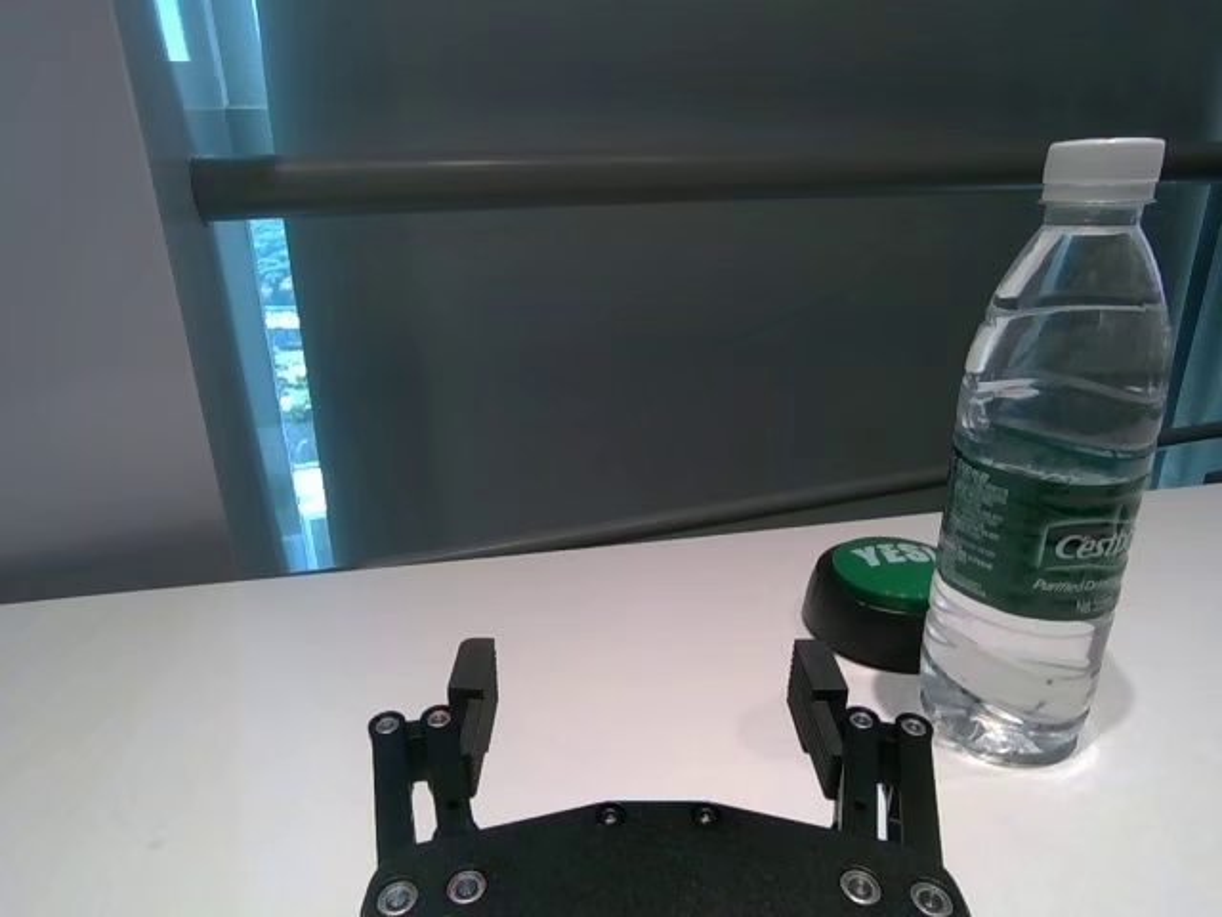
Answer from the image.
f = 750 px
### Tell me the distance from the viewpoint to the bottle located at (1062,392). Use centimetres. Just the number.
24.0

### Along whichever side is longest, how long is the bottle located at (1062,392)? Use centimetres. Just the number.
22.2

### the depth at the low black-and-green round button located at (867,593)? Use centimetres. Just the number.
34.5

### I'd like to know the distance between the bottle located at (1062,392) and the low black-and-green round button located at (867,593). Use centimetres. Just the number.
13.7

